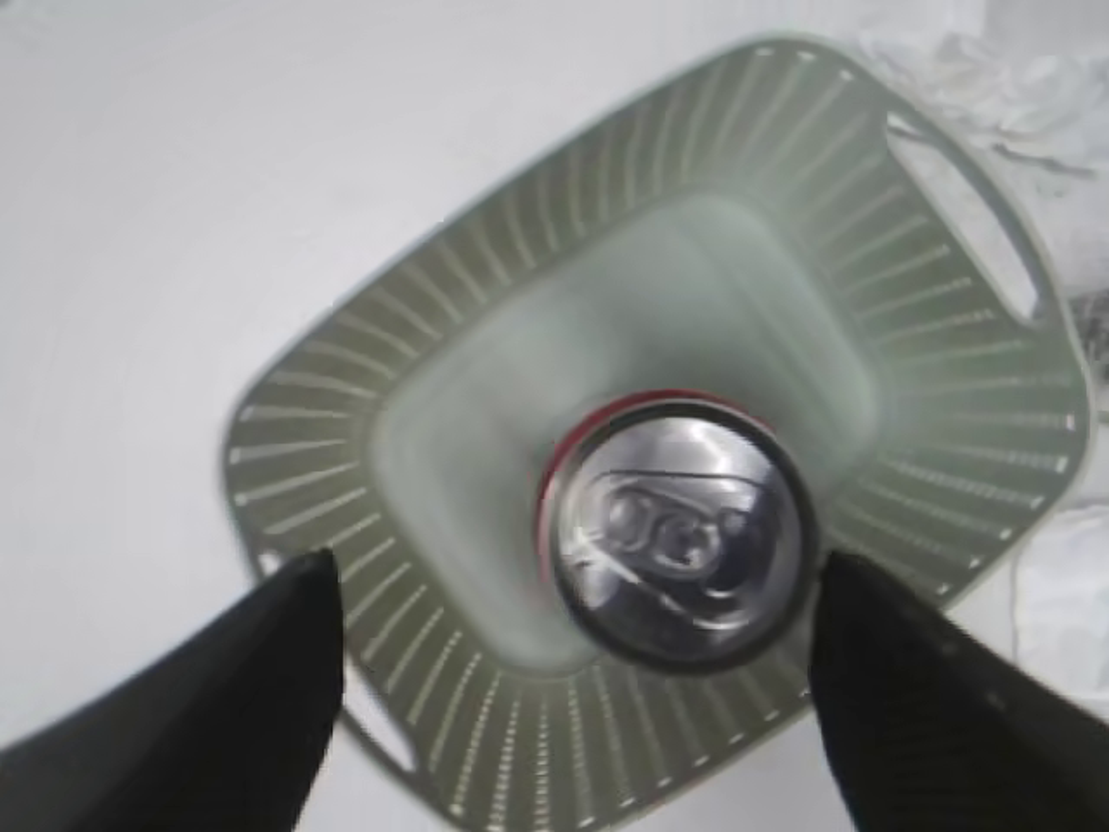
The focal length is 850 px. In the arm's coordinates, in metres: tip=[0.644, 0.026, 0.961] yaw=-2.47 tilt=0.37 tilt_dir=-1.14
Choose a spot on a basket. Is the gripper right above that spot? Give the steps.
Basket: pixel (349, 435)
Spot straight below the gripper: (518, 485)
Offset right in the image: about -0.059 m
Offset up in the image: about 0.017 m
Image right, in the arm's axes = (cos(yaw), sin(yaw)) = (cos(-2.47), sin(-2.47)) = (-0.783, -0.622)
Image up, in the arm's axes = (-sin(yaw), cos(yaw)) = (0.622, -0.783)
Move = offset right * image right + offset up * image up = -0.059 * (-0.783, -0.622) + 0.017 * (0.622, -0.783) = (0.057, 0.023) m
New position = tip + move = (0.644, 0.026) + (0.057, 0.023) = (0.701, 0.049) m
Distance to move = sqrt(0.057^2 + 0.023^2) = 0.061 m
Lined up (within 0.02 m)? 0.061 >= 0.02, so no
